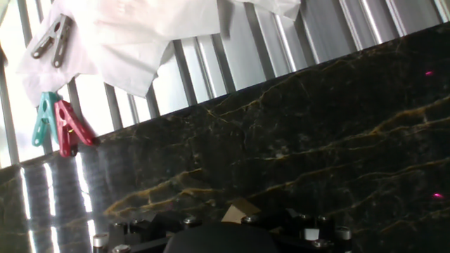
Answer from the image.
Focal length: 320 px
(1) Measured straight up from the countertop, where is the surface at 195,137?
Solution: 0.0 cm.
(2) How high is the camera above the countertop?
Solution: 29.5 cm.
